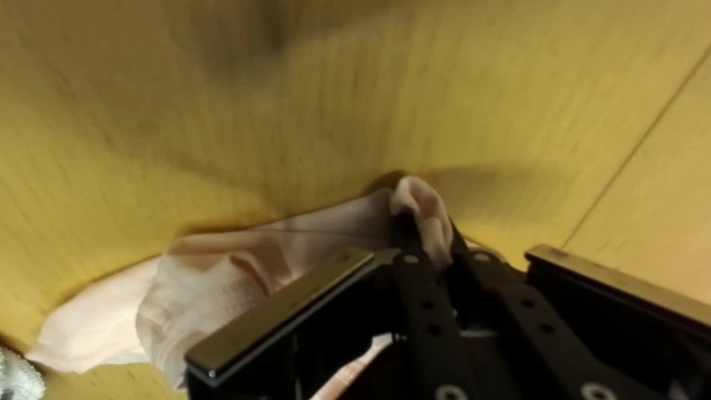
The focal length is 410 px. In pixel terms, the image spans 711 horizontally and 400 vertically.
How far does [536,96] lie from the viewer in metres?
0.135

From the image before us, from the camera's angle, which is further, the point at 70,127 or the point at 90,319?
the point at 90,319

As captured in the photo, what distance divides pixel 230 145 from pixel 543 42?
10.8 centimetres

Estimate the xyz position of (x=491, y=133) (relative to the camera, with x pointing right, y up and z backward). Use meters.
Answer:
(0.049, 0.024, -0.146)

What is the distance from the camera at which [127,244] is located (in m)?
0.186

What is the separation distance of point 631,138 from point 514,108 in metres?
0.050

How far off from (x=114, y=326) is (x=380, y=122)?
0.596 feet

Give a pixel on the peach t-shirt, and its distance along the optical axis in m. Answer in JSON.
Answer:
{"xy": [208, 300], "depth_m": 0.166}

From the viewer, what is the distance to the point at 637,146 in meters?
0.154

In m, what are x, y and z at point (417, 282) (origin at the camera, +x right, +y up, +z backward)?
(0.016, -0.021, -0.108)

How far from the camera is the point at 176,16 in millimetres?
114

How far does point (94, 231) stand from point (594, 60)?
0.669 feet

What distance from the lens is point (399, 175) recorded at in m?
0.160

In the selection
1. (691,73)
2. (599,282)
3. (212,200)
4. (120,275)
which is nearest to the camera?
(599,282)

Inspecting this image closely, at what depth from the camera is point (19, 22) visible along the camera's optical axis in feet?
0.372

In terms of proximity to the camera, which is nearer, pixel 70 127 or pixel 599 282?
pixel 599 282

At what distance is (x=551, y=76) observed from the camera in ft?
0.428

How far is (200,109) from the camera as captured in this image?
0.135 meters
